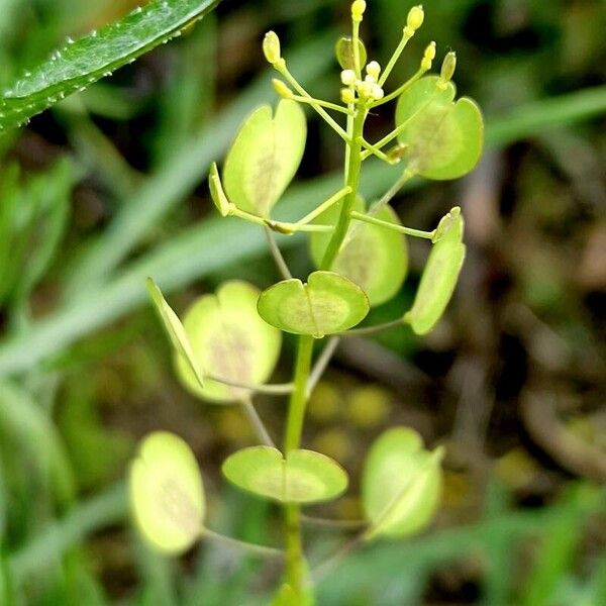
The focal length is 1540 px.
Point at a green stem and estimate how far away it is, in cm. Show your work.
Pixel: (290, 446)
Edge pixels: (294, 594), (302, 335)
Size in pixels = √((302 − 294)² + (594 − 335)²) = 259 px
Real size ≈ 2.3 cm
Distance = focal length × real size ÷ size in pixels = 1540 × 2.3 ÷ 259 = 13.7 cm
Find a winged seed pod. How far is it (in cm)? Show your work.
Pixel: (167, 493)
Edge pixels: (159, 431), (176, 554)
Size in pixels = √((176 − 159)² + (554 − 431)²) = 124 px
Real size ≈ 1.2 cm
Distance = focal length × real size ÷ size in pixels = 1540 × 1.2 ÷ 124 = 14.9 cm
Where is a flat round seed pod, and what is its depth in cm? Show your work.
Pixel: (438, 276)
Edge pixels: (418, 333), (460, 209)
Size in pixels = √((460 − 418)² + (333 − 209)²) = 131 px
Real size ≈ 1.1 cm
Distance = focal length × real size ÷ size in pixels = 1540 × 1.1 ÷ 131 = 12.9 cm
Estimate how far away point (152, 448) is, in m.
0.150
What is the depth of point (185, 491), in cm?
15.2
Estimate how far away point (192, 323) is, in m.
0.150
